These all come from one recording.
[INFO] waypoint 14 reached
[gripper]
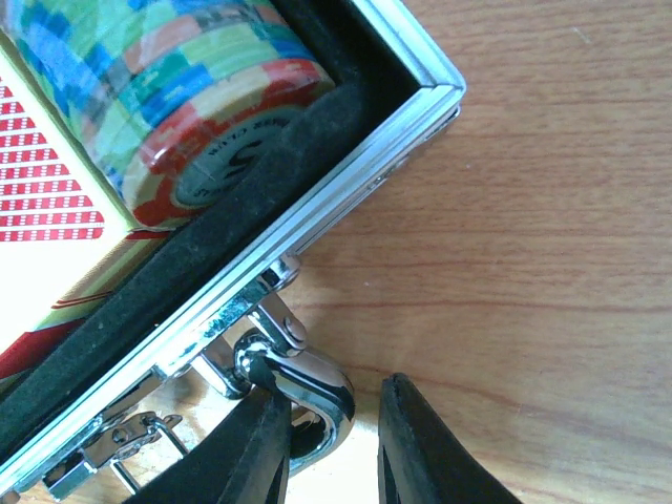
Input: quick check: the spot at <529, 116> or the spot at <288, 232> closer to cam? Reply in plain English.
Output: Between the spot at <529, 116> and the spot at <288, 232>, the one more in the foreground is the spot at <288, 232>.
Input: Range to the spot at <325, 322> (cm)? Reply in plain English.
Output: The depth of the spot at <325, 322> is 9.9 centimetres.
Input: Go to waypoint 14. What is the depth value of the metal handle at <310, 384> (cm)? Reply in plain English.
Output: The distance from the camera to the metal handle at <310, 384> is 7.7 centimetres.
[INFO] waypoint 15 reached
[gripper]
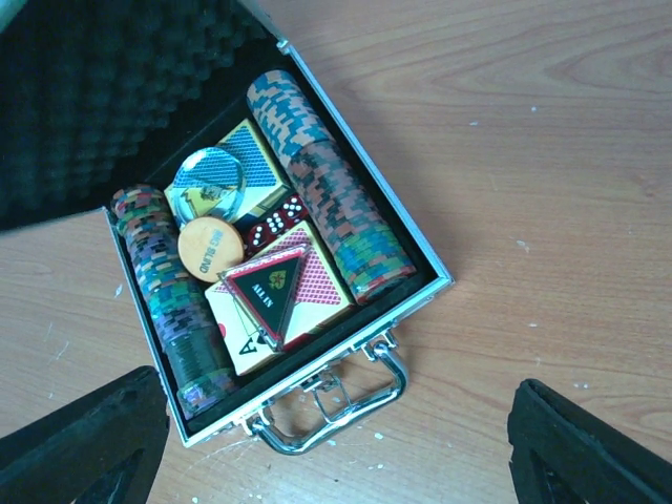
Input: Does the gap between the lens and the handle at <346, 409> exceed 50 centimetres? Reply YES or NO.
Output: NO
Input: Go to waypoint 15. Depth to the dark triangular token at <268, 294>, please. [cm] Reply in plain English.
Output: The camera depth at the dark triangular token at <268, 294> is 26.6 centimetres.
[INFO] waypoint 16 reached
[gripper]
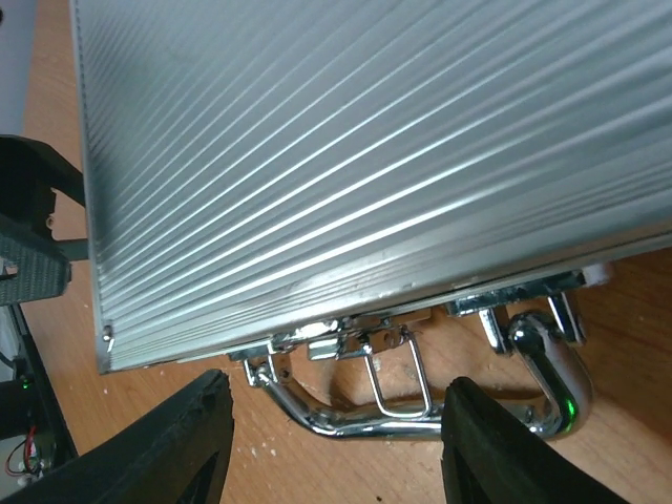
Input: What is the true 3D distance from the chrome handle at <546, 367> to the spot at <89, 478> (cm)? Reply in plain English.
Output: From the chrome handle at <546, 367> to the spot at <89, 478> it is 8.4 centimetres.
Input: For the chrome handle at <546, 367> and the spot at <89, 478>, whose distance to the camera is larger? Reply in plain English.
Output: Depth comparison of the chrome handle at <546, 367> and the spot at <89, 478>: the farther is the chrome handle at <546, 367>.
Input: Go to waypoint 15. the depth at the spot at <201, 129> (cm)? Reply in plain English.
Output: The spot at <201, 129> lies at roughly 30.9 centimetres from the camera.
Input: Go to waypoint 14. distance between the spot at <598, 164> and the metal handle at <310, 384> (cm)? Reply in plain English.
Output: In the real scene, the spot at <598, 164> and the metal handle at <310, 384> are separated by 7.1 centimetres, point to point.
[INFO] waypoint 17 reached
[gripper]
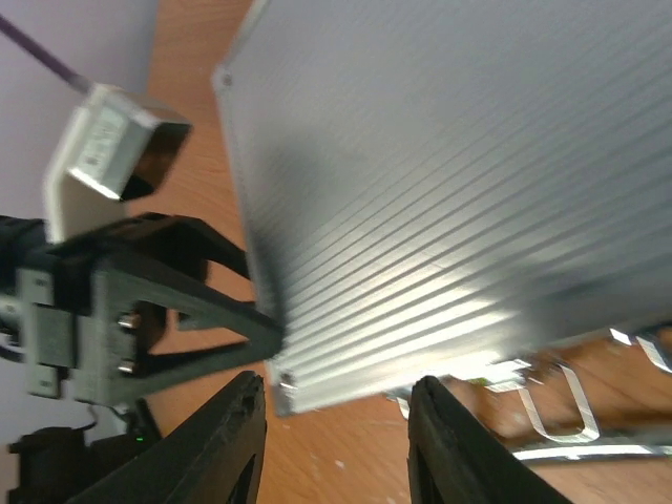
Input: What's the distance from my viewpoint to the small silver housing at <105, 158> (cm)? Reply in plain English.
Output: The image puts the small silver housing at <105, 158> at a depth of 16.2 centimetres.
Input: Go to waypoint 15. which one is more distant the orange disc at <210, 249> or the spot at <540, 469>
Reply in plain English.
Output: For the orange disc at <210, 249> versus the spot at <540, 469>, the deeper object is the orange disc at <210, 249>.
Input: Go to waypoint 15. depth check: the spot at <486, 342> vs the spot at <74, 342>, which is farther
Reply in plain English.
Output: For the spot at <486, 342> versus the spot at <74, 342>, the deeper object is the spot at <74, 342>.
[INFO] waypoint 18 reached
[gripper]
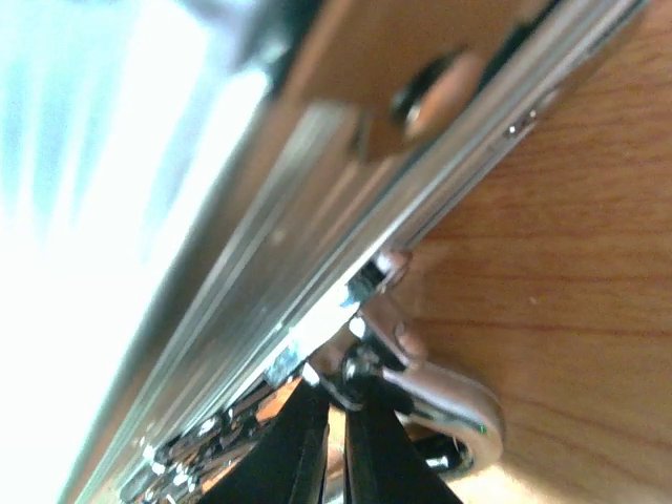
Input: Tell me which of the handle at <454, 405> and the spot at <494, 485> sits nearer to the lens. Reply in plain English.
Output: Out of the handle at <454, 405> and the spot at <494, 485>, closest to the camera is the handle at <454, 405>.
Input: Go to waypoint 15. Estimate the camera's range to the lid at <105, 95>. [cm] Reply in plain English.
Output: The lid at <105, 95> lies at roughly 26.7 centimetres from the camera.
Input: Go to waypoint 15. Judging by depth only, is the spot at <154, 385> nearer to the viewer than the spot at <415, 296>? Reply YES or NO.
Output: YES
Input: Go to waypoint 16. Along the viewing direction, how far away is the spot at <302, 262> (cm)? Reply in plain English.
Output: Relative to the camera, the spot at <302, 262> sits at a depth of 8.4 centimetres.
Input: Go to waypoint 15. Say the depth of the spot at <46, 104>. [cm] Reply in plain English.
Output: The image puts the spot at <46, 104> at a depth of 24.7 centimetres.
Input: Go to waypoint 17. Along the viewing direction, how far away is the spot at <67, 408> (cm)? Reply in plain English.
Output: Measured from the camera, the spot at <67, 408> is 73.9 centimetres away.
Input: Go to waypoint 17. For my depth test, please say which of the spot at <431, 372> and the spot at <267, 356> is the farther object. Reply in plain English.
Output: When the spot at <431, 372> and the spot at <267, 356> are compared by camera distance, the farther is the spot at <267, 356>.
